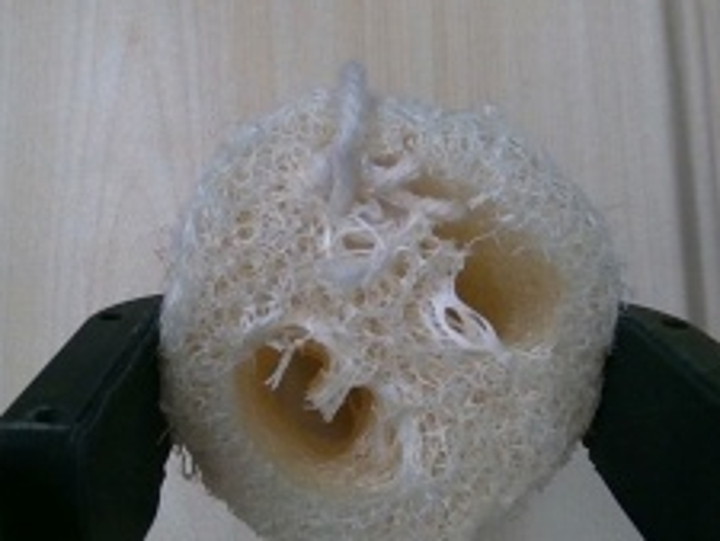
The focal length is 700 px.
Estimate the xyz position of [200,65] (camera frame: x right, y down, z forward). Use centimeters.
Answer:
(-4.3, -5.5, 18.5)

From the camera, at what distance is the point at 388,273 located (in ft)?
0.271

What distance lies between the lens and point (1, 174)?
0.595 ft

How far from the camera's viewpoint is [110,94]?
184 millimetres

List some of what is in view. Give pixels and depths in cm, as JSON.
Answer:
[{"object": "loofah", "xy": [388, 324], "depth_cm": 8.2}]

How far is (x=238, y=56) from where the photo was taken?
186mm

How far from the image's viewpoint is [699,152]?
0.598 ft

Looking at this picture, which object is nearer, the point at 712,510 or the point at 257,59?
the point at 712,510

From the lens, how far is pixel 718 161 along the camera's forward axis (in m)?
0.182

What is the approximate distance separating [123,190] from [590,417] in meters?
0.134

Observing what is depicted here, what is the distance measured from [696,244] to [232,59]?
128mm

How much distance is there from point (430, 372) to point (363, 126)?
0.030 m

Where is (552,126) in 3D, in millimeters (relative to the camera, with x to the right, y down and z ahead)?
(49, -37, 183)

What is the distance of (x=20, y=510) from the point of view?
0.215 feet

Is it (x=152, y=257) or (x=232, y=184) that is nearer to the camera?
(x=232, y=184)

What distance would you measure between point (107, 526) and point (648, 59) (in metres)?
0.173

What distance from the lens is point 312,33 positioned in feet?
0.611
